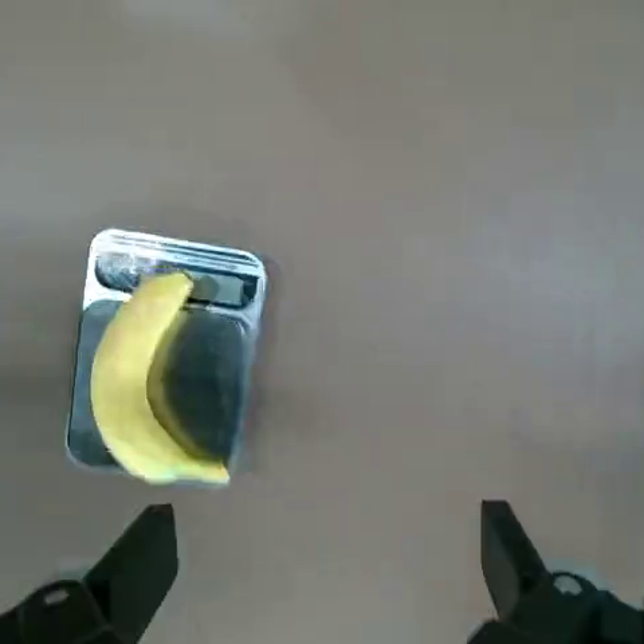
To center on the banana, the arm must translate left.
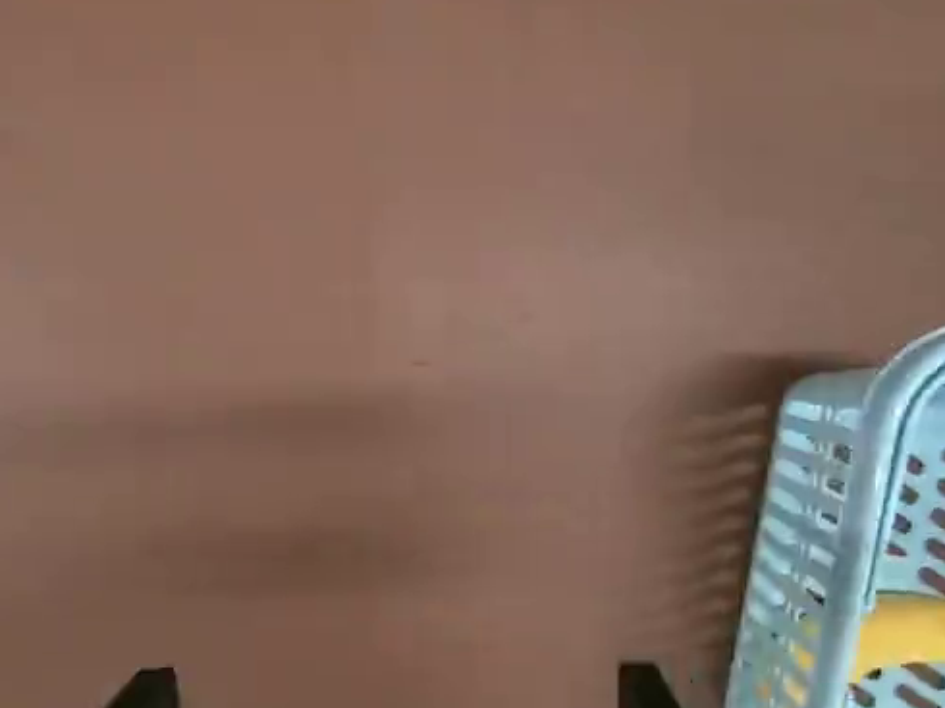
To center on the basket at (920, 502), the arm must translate right.
